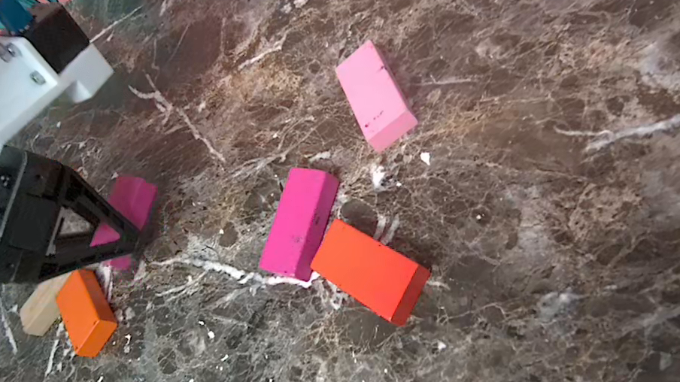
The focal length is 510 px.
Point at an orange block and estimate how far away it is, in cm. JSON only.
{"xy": [365, 267], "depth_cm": 26.0}
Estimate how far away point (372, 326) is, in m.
0.264
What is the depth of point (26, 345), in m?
0.412
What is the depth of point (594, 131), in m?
0.239
